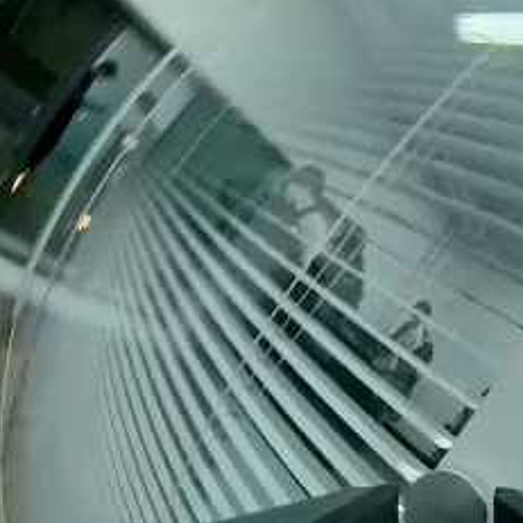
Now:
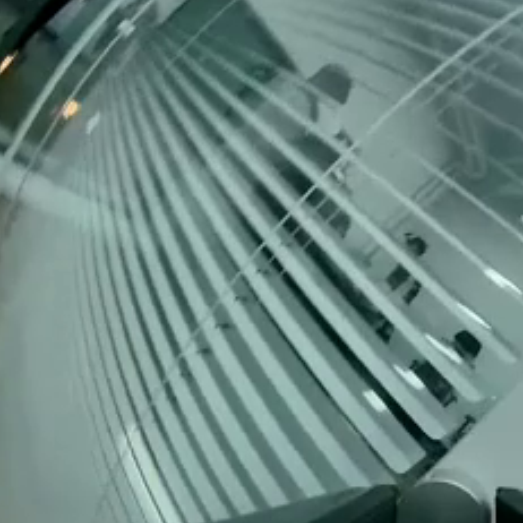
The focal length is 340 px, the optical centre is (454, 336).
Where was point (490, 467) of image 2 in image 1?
[486, 458]
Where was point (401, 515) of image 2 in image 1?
on the gripper
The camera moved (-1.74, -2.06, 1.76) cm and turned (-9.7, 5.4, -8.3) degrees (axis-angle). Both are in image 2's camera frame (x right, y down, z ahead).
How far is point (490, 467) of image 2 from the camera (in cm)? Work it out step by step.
Same point in image 1: (486, 458)
Lens distortion: too large to triangulate
Estimated depth ≈ 11.5 cm
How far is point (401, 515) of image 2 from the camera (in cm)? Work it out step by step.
Same point in image 1: it moves with the camera, so can't triangulate
Estimated depth ≈ 10.2 cm
